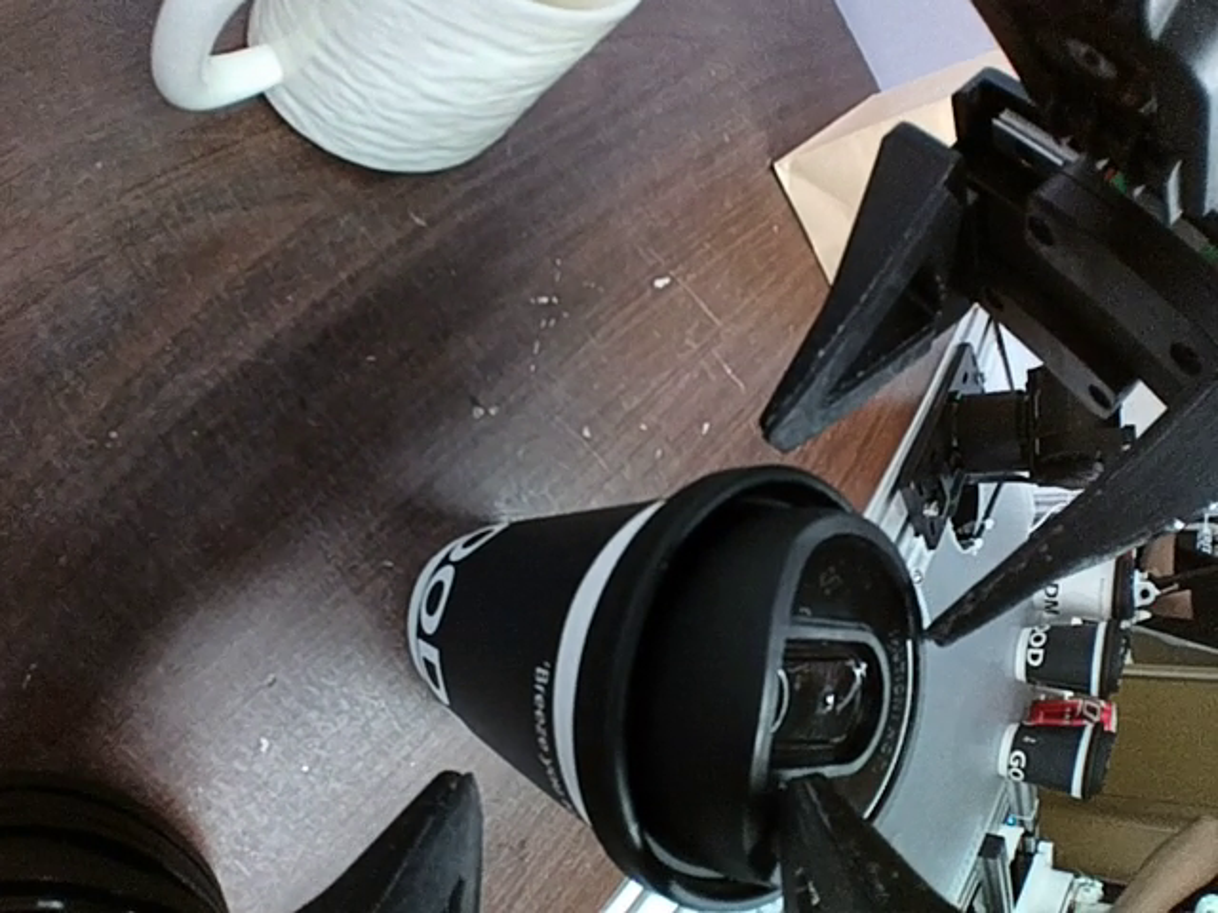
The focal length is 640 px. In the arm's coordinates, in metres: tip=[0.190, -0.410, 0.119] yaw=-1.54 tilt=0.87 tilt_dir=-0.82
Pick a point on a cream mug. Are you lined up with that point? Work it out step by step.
Cream mug: pixel (394, 84)
Spot straight below the gripper: (632, 806)
Gap right in the picture ≈ -0.027 m
Gap up in the picture ≈ 0.157 m
Picture right, in the arm's axes = (cos(yaw), sin(yaw)) = (cos(-1.54), sin(-1.54)) = (0.031, -1.000)
Picture up, in the arm's axes = (-sin(yaw), cos(yaw)) = (1.000, 0.031)
Move = gap right × picture right + gap up × picture up = -0.027 × (0.031, -1.000) + 0.157 × (1.000, 0.031) = (0.156, 0.032) m
Goal = tip + move = (0.190, -0.410) + (0.156, 0.032) = (0.346, -0.378) m
Distance to move = √(0.156² + 0.032²) = 0.159 m
Lined up (within 0.02 m)? 0.159 ≥ 0.02, so no
